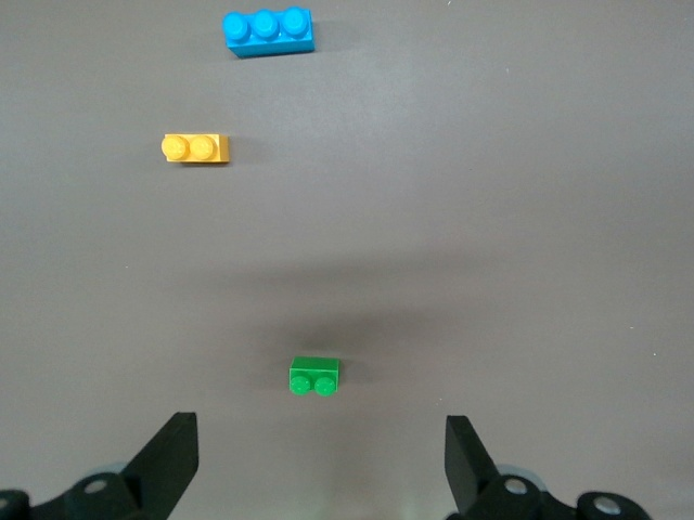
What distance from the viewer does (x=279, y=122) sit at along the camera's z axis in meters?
0.509

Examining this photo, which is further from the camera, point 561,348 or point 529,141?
point 561,348

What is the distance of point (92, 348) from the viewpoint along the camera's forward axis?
1.884ft

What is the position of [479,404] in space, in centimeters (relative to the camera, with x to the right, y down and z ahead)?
(18.3, 19.8, 59.2)

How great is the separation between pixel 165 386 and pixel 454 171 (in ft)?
1.601

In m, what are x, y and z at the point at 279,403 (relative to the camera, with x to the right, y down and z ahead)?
(-0.100, 0.196, 0.592)

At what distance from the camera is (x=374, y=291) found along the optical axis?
55.5 cm

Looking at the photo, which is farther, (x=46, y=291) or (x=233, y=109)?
(x=46, y=291)

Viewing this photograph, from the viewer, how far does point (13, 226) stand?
536 mm

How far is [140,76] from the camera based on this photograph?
497 millimetres

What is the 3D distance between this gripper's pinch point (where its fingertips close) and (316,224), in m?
0.390

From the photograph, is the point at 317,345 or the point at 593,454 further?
the point at 593,454

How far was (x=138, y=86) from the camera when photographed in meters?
0.499

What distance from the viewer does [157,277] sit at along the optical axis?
551mm

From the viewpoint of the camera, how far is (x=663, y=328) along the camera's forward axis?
0.566m

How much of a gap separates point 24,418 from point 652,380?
0.894 m

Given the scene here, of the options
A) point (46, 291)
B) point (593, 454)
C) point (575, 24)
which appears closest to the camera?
point (575, 24)

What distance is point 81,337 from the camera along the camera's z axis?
0.571m

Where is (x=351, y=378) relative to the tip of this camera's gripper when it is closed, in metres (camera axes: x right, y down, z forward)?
(0.012, 0.096, 0.419)

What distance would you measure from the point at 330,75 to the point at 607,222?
39.5cm

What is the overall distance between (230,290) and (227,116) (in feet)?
0.721

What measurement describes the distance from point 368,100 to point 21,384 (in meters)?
0.613

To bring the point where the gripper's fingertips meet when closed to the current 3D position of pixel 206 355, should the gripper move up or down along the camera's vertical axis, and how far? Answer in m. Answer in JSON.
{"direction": "down", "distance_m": 0.063}

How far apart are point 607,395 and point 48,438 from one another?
807mm

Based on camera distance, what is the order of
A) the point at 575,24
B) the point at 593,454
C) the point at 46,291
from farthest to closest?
1. the point at 593,454
2. the point at 46,291
3. the point at 575,24

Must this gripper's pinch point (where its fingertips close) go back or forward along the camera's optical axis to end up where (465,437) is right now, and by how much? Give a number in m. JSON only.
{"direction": "back", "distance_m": 0.033}

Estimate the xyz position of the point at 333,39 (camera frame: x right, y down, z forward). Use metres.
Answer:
(-0.020, -0.264, 0.488)
